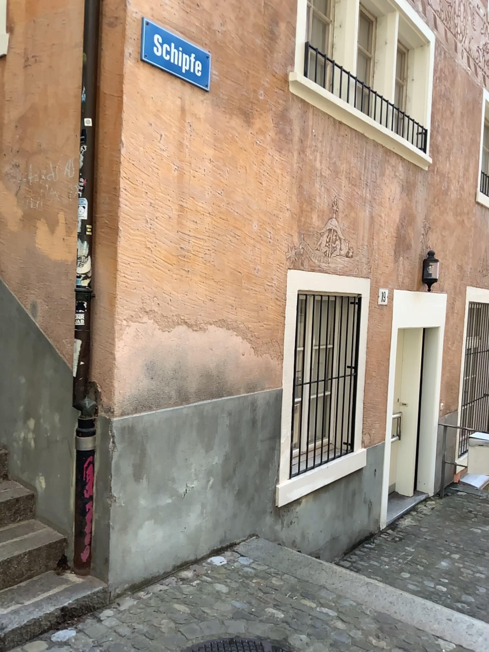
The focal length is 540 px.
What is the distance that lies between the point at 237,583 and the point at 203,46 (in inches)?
120

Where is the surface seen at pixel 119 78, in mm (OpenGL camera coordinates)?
(-619, 1206, -2680)

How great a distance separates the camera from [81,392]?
2877 millimetres

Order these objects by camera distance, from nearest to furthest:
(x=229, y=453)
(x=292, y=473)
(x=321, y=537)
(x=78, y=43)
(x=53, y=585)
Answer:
(x=53, y=585) → (x=78, y=43) → (x=229, y=453) → (x=292, y=473) → (x=321, y=537)

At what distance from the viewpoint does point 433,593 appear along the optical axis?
4.36m

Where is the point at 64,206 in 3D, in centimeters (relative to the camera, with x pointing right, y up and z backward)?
(-99, 64, -297)

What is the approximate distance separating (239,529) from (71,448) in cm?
136

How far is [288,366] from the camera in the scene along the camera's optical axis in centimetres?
401

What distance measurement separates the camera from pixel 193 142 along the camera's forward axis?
3.09m

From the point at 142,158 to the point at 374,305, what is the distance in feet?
9.42

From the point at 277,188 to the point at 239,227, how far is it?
50 centimetres

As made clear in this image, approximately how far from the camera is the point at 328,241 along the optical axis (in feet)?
14.2

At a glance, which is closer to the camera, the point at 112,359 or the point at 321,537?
the point at 112,359

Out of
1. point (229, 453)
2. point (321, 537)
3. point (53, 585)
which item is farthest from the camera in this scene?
point (321, 537)

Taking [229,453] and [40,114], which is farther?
[229,453]

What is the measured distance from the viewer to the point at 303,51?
3.86 m

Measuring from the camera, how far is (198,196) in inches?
124

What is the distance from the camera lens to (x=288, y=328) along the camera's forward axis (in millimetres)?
3986

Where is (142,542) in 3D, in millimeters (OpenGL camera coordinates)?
(-560, -1189, -2965)

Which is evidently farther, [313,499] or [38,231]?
[313,499]

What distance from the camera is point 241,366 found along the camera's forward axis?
11.8 ft

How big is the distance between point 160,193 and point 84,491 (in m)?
1.62

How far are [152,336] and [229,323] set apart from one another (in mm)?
667
